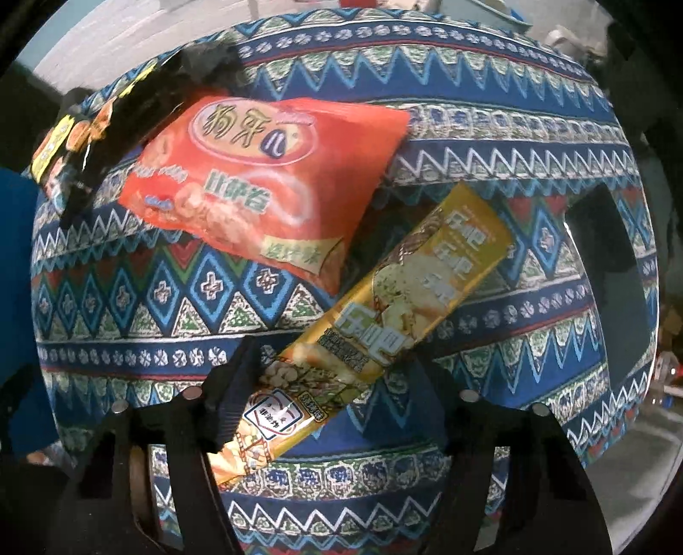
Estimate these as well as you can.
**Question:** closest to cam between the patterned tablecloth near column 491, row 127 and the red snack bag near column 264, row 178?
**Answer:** red snack bag

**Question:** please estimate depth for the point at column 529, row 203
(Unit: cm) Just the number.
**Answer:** 14

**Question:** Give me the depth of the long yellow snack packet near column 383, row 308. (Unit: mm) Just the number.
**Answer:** 108

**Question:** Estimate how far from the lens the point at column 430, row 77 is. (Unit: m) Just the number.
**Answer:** 0.13

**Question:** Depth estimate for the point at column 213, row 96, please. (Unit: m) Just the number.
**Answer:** 0.11

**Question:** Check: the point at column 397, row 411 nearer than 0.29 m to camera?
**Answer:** yes

